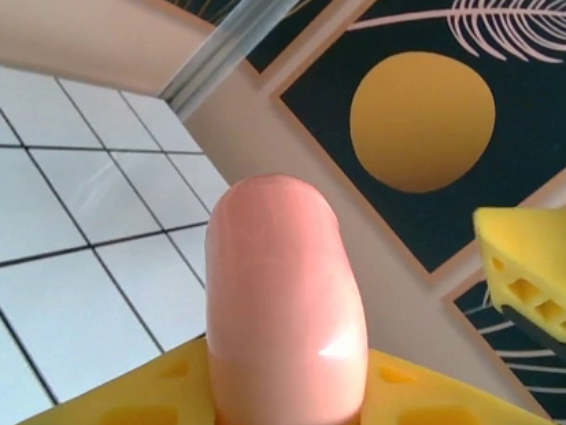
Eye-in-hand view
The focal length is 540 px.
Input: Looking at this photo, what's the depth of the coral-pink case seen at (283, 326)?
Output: 6.6 cm
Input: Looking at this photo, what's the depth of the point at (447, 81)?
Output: 66.0 cm
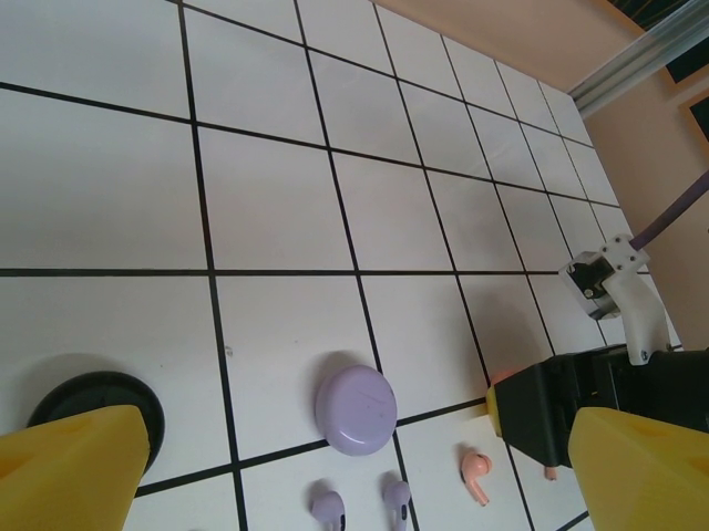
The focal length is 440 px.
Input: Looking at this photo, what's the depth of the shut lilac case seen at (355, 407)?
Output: 23.6 cm
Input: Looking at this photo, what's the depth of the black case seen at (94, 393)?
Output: 17.8 cm
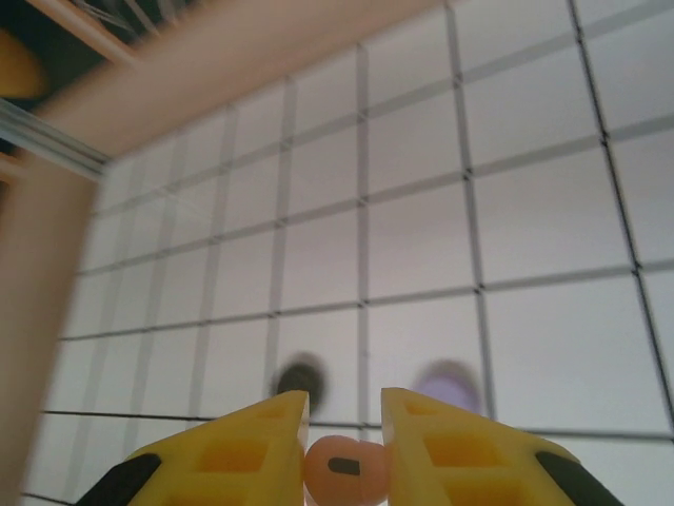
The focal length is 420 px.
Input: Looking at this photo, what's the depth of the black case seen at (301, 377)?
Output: 35.6 cm
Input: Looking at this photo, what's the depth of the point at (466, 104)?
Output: 37.1 cm
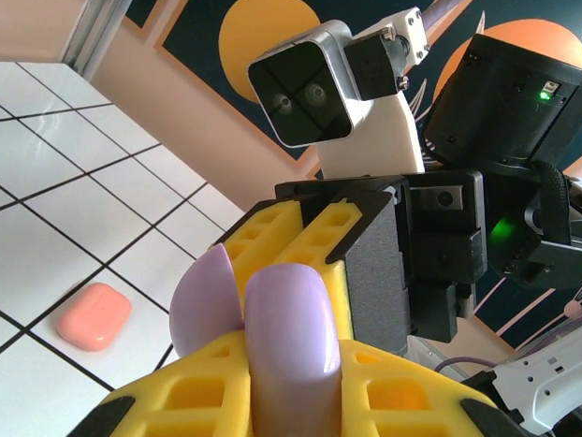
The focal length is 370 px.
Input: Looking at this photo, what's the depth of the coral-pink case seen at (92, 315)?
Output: 29.7 cm
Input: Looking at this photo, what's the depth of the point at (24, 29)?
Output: 53.2 cm
